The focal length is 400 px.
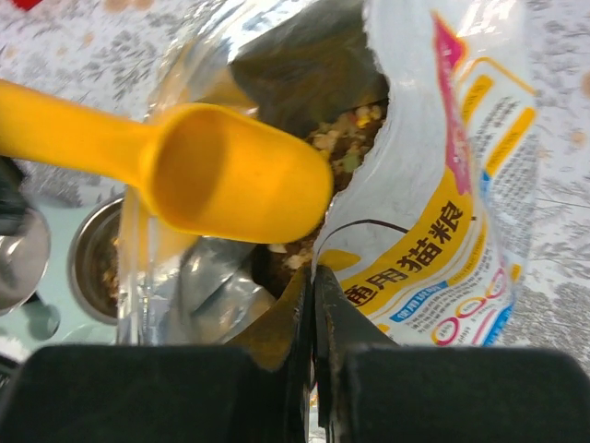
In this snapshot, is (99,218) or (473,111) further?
(99,218)

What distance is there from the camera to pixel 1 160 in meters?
0.120

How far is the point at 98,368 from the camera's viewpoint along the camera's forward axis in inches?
1.34

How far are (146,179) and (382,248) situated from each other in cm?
9.3

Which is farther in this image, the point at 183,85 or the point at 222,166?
the point at 183,85

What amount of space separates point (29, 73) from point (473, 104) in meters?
0.597

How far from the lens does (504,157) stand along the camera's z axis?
0.595 ft

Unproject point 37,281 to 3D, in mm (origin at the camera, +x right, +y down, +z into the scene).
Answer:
(-278, 66, 443)

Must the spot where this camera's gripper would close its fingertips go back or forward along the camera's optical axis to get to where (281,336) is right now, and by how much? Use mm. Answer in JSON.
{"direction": "back", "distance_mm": 66}

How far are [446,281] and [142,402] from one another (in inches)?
6.30

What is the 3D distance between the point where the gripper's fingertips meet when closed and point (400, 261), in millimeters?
35

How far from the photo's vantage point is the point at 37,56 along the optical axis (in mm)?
560

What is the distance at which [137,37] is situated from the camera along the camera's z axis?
537mm

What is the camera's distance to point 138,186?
15.7 centimetres

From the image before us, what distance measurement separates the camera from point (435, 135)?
0.138m

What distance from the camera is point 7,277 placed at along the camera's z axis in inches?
17.91

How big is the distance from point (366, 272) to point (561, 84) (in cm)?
40.5

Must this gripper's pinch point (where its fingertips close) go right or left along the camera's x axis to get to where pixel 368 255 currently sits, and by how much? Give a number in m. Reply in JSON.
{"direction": "right", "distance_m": 0.020}

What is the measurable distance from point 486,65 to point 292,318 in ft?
0.478

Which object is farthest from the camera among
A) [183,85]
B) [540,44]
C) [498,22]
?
[540,44]

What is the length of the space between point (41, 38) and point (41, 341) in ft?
1.385

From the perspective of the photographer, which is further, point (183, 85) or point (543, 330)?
point (543, 330)

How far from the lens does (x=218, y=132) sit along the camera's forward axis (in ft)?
0.581

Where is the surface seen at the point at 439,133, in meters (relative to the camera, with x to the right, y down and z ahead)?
(0.051, -0.031, 0.139)

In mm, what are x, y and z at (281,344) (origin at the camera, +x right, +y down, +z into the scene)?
(-2, 24, 77)

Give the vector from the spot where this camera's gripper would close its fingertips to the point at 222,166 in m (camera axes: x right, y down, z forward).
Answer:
(-0.040, -0.045, 0.036)

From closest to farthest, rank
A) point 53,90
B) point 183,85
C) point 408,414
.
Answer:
point 408,414 → point 183,85 → point 53,90
